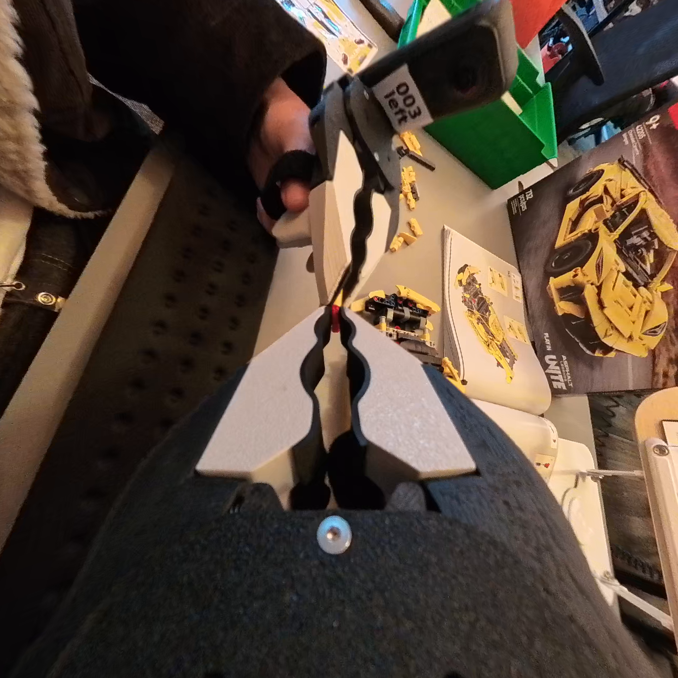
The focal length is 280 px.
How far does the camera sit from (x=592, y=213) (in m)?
0.443

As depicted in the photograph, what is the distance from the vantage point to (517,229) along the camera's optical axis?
53.9 centimetres

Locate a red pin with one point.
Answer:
(334, 318)

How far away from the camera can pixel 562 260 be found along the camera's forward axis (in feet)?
1.538

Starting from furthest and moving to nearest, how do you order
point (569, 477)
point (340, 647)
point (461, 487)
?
point (569, 477) → point (461, 487) → point (340, 647)

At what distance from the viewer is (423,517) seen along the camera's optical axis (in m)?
0.052

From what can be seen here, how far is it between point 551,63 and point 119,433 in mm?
3736

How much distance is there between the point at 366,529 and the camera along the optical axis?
0.050 meters

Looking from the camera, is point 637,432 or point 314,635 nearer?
point 314,635

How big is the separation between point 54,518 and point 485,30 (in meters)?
0.344

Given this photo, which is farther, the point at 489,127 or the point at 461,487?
the point at 489,127

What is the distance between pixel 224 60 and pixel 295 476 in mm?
254

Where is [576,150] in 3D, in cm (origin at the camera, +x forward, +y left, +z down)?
(264.2, -220.9, -175.3)

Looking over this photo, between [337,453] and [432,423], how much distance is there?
0.705 ft

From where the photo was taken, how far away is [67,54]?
159 millimetres

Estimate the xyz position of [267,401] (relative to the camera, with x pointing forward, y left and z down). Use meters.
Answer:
(0.081, 0.020, 0.018)

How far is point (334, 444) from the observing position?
272mm

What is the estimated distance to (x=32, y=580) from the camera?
147 millimetres
